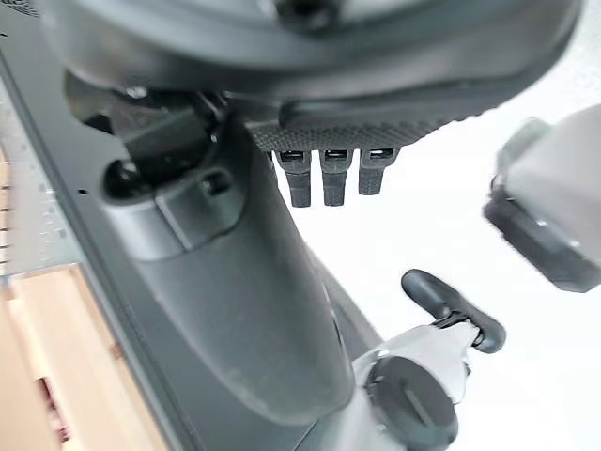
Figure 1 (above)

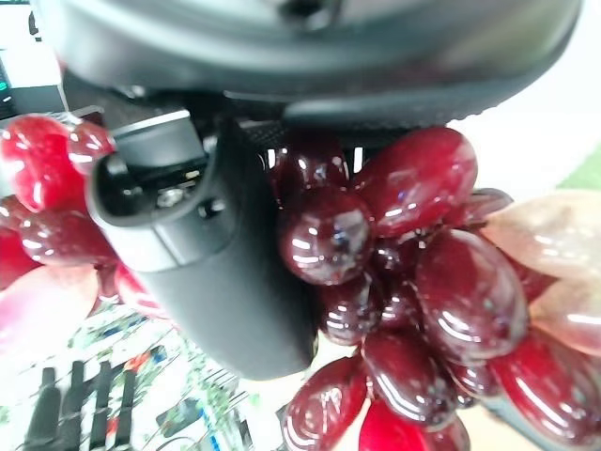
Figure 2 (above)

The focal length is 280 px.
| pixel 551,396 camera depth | 6 cm |
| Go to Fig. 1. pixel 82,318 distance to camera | 36 cm |
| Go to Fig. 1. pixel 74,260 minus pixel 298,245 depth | 32 cm |
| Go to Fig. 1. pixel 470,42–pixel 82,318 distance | 46 cm |
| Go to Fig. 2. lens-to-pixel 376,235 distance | 7 cm |
